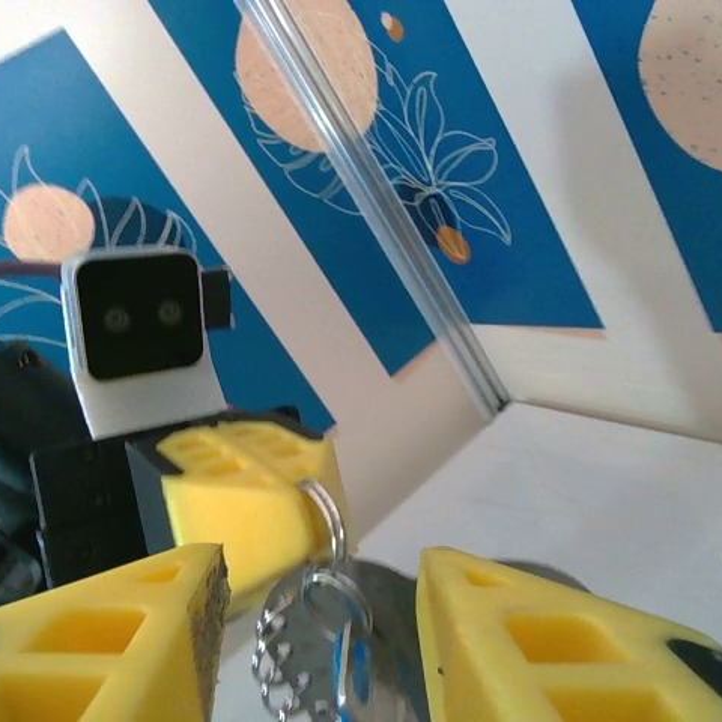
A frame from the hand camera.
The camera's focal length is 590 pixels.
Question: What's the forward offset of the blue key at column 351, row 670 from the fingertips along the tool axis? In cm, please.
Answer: about 1.2 cm

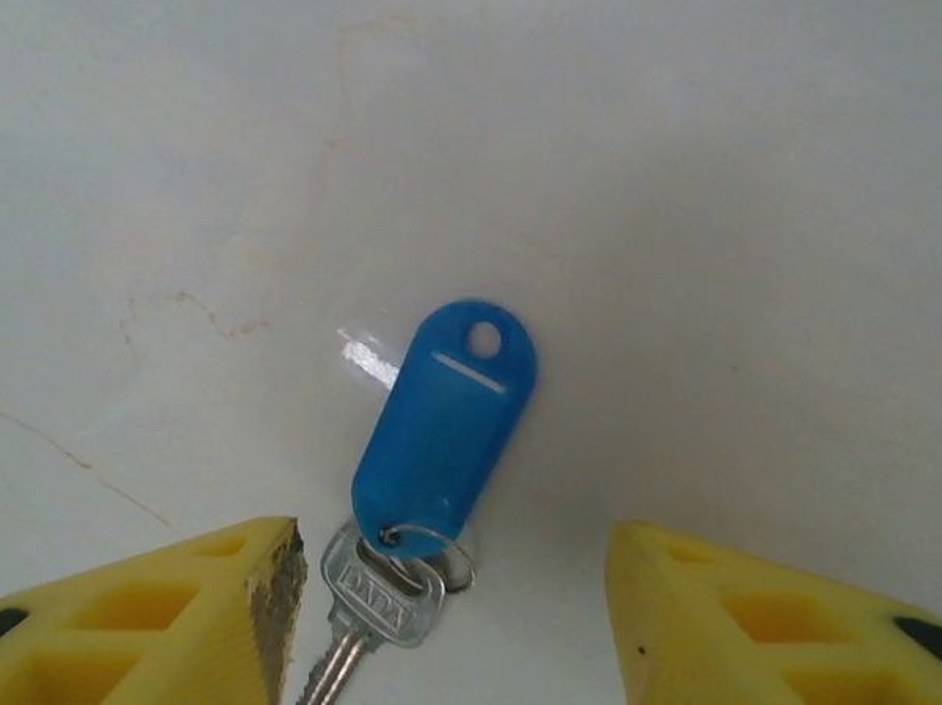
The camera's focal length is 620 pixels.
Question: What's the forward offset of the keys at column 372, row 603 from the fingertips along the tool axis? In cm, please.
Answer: about 1.1 cm

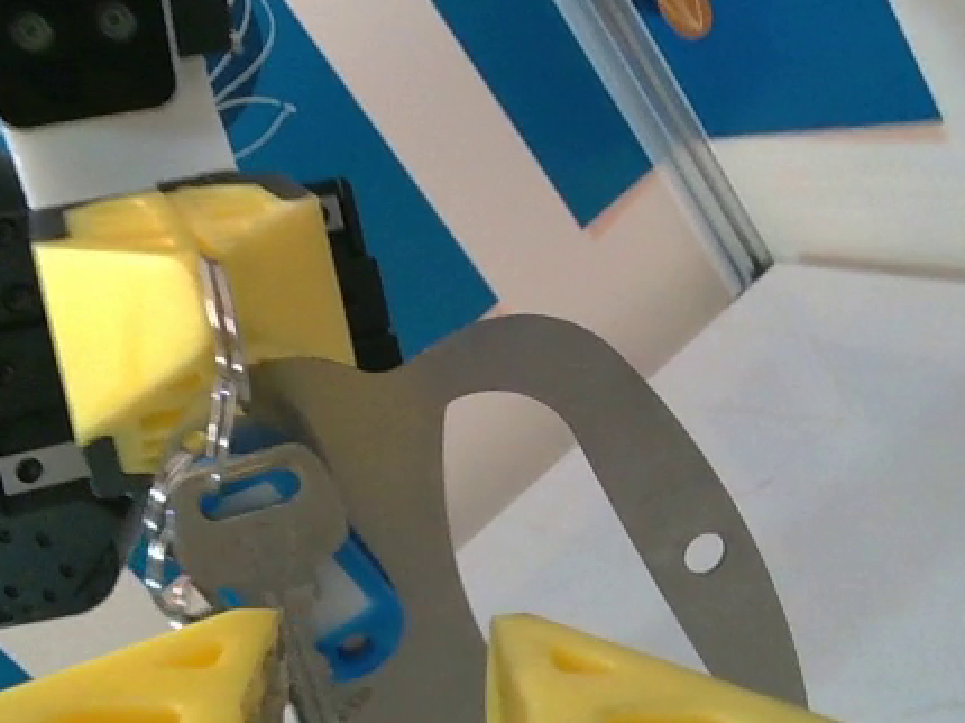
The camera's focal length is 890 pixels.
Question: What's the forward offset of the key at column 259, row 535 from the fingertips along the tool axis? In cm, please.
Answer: about 3.0 cm

